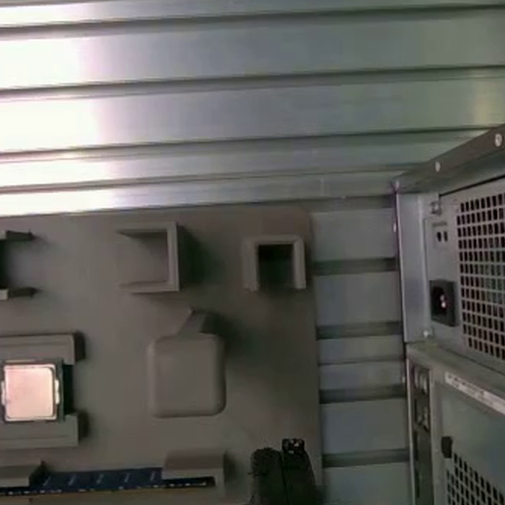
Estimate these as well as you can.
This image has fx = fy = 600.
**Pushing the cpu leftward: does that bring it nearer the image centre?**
no

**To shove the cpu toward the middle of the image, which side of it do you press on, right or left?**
left

